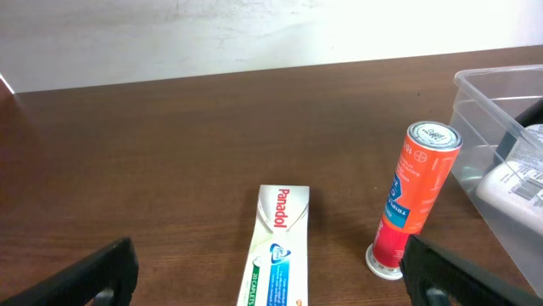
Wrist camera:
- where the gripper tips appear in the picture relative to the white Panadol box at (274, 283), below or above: above
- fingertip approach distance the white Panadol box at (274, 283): 7 centimetres
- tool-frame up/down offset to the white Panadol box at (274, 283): down: 10 centimetres
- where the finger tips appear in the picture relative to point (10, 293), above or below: above
